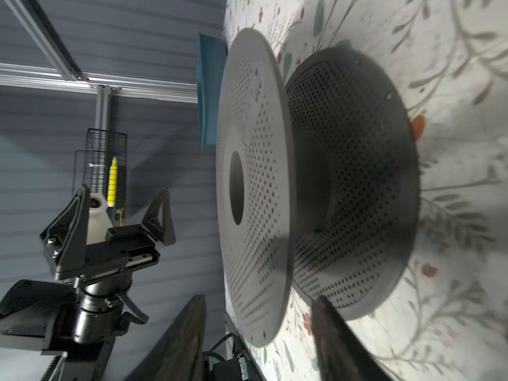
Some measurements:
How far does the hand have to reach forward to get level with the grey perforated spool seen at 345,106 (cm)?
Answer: 8.2
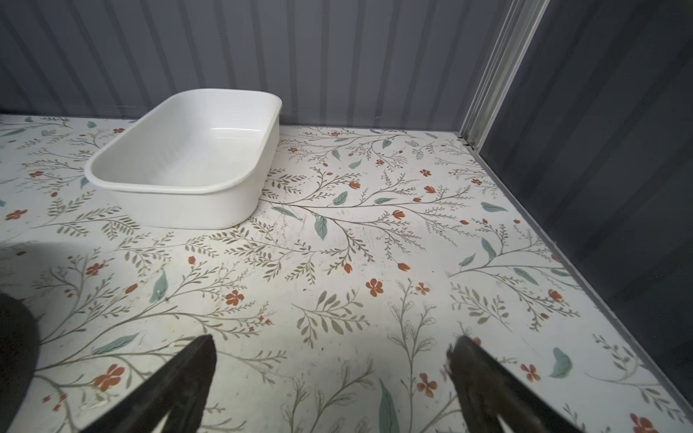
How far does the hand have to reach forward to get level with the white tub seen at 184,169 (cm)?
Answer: 27.3
